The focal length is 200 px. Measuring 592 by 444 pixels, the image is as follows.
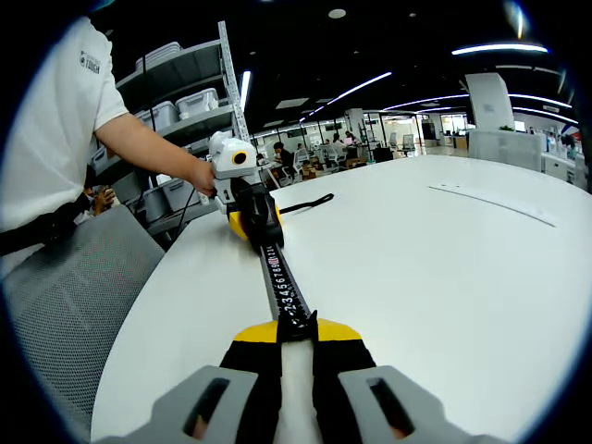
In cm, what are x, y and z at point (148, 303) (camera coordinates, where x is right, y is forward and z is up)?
(-19.9, 18.7, -10.0)

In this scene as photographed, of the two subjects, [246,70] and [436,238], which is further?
[246,70]

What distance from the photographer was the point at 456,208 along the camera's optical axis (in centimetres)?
23.0

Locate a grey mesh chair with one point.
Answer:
(65, 306)

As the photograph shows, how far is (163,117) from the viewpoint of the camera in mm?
907

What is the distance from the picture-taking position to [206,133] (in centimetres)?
132.6

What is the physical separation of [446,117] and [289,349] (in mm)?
7501

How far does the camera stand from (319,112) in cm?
510.4

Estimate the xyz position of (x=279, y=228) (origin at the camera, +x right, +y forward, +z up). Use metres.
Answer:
(-0.025, 0.246, 0.000)

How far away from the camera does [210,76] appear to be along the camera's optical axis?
1.177m

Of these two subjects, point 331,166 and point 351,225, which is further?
point 331,166

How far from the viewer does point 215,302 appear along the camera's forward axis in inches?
6.97

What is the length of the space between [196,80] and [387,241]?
1865 millimetres

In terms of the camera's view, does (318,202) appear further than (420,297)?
Yes

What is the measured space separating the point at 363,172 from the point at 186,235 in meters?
0.589

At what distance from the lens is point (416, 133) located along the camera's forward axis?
493.7cm

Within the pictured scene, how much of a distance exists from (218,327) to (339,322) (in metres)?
0.101

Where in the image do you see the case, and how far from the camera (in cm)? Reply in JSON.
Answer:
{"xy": [260, 227], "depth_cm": 24.1}

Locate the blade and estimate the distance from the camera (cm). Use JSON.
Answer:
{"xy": [285, 289], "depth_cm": 15.6}

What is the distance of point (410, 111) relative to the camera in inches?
190.85
